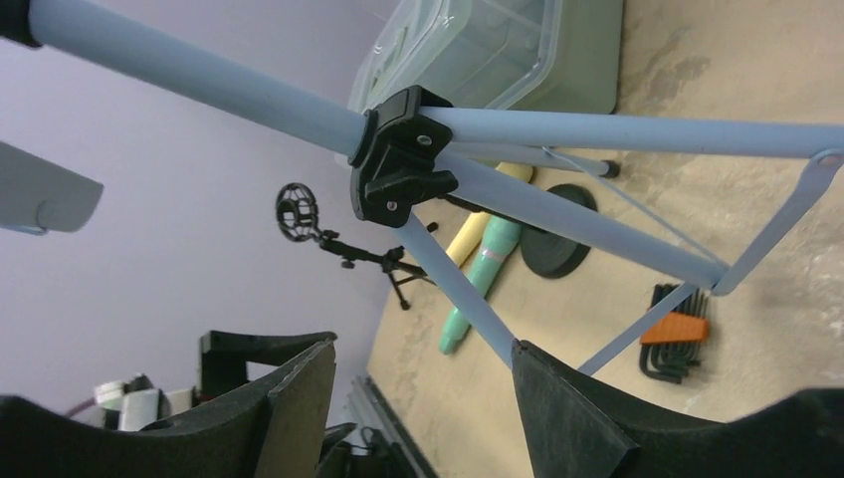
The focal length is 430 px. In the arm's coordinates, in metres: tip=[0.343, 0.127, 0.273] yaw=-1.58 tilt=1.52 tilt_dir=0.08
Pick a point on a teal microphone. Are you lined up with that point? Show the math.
Teal microphone: pixel (502, 231)
Going straight down, the gripper lands at: (816, 456)
Offset right in the picture ≈ -0.173 m
Offset up in the picture ≈ 0.300 m
Picture right, in the arm's axes = (cos(yaw), sin(yaw)) = (cos(-1.58), sin(-1.58)) = (-0.009, -1.000)
Picture up, in the arm's axes = (-sin(yaw), cos(yaw)) = (1.000, -0.009)
Move = offset right * picture right + offset up * picture up = -0.173 * (-0.009, -1.000) + 0.300 * (1.000, -0.009) = (0.302, 0.170) m
Target = tip + move = (0.343, 0.127) + (0.302, 0.170) = (0.645, 0.297) m
Distance to move = sqrt(0.302^2 + 0.170^2) = 0.347 m
Lined up (within 0.02 m)? 0.347 >= 0.02, so no
